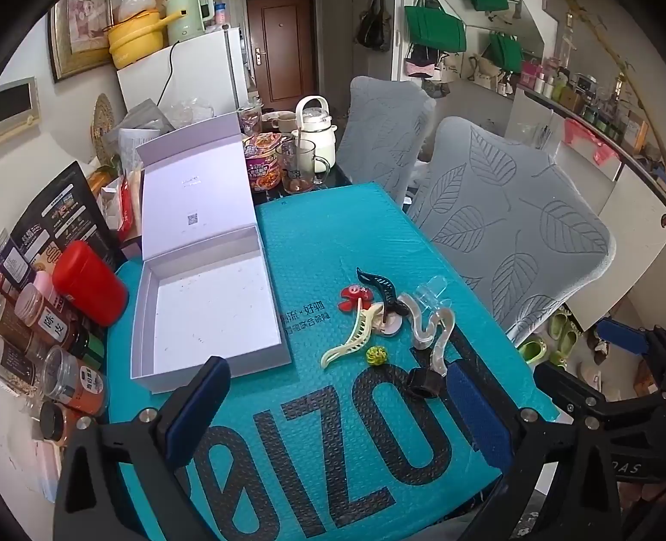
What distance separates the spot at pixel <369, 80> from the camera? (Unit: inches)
around 30.5 in
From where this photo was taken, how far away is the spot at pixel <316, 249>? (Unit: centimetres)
around 45.1 cm
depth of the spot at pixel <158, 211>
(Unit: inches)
around 15.8 in
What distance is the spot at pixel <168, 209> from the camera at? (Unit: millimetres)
around 403 mm
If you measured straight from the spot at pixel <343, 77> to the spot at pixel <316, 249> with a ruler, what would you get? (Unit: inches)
around 123.3 in
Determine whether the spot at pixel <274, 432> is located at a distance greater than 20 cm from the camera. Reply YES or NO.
YES
